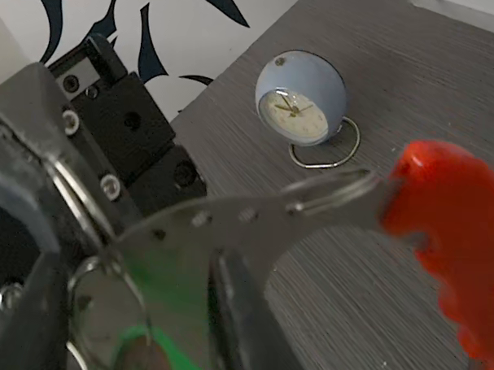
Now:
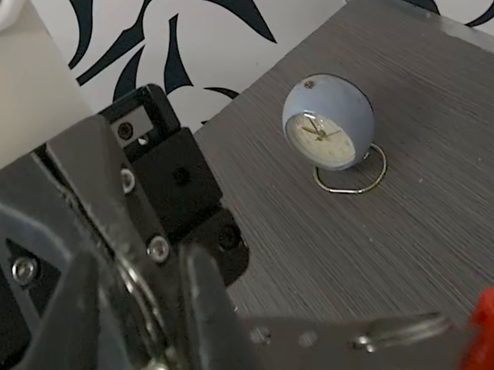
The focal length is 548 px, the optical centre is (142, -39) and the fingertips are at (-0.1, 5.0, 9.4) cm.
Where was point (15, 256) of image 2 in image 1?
out of view
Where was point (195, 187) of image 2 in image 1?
[148, 133]
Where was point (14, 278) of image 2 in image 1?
out of view
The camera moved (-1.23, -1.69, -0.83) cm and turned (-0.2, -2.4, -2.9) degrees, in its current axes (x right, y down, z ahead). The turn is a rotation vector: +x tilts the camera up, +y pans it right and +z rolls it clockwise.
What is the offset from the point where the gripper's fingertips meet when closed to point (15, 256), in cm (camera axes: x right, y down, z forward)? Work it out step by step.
Same point in image 1: out of view, so can't triangulate
Estimated depth ~ 14.7 cm
Right of the camera ~ -3.4 cm
Down from the camera ~ 7.4 cm
Offset = (right, down, depth) - fingertips = (-3.4, 7.4, 14.7) - (-0.1, 5.0, 9.4) = (-3.3, 2.4, 5.3) cm
Is that point where the fingertips would close? no
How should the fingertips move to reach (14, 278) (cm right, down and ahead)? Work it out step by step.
Same point in image 1: out of view, so can't triangulate
Estimated depth ~ 14.7 cm
Right of the camera ~ -3.4 cm
Down from the camera ~ 8.0 cm
Offset = (right, down, depth) - fingertips = (-3.4, 8.0, 14.7) - (-0.1, 5.0, 9.4) = (-3.3, 3.0, 5.3) cm
Is that point where the fingertips would close? no
